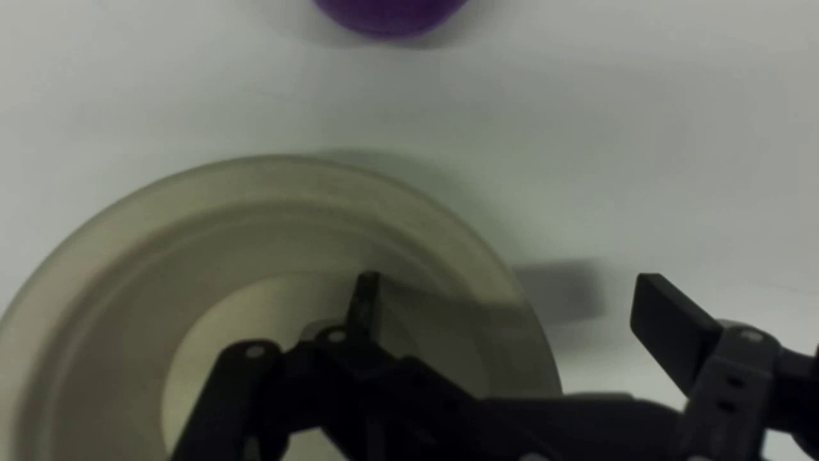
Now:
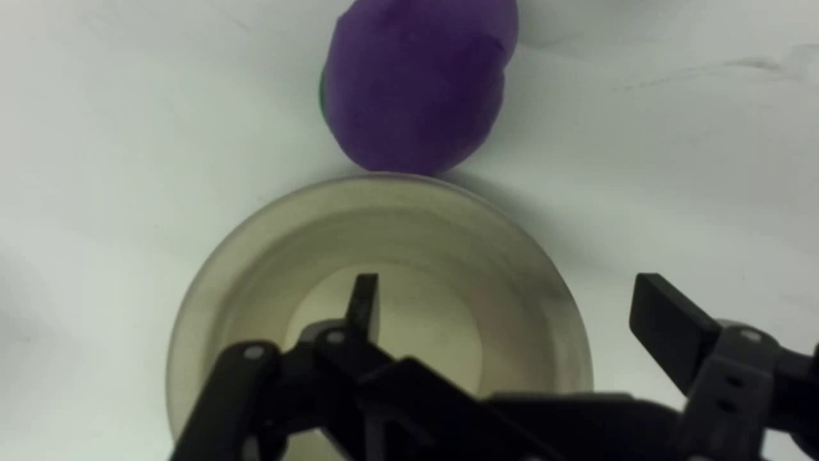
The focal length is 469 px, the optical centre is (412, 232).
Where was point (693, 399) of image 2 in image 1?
on the gripper
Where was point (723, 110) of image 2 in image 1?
out of view
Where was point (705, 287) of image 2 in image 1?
[780, 64]
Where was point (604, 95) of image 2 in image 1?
out of view
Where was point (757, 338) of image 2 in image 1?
on the gripper
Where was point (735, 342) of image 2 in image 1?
on the gripper
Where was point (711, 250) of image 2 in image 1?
[774, 22]
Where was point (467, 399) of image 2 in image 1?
on the gripper
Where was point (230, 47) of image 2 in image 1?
out of view
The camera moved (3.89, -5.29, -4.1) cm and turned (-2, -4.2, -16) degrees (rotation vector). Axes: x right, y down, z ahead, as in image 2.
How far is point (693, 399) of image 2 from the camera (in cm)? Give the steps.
Match in image 1: it moves with the camera, so can't triangulate
Depth ≈ 8.7 cm
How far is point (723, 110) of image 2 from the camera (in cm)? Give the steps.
Match in image 1: out of view, so can't triangulate
Depth ≈ 21.2 cm
